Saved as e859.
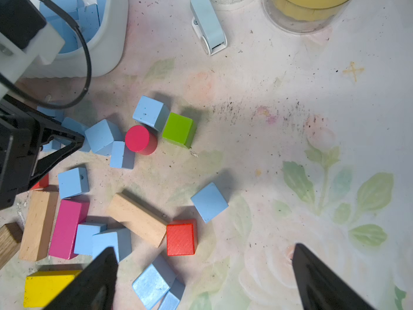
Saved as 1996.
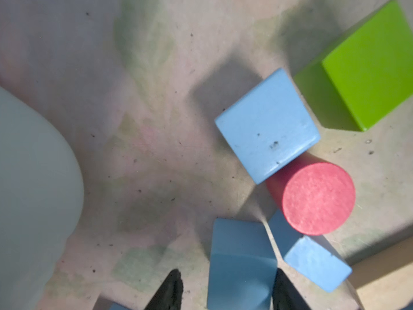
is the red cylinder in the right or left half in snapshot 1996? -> Right
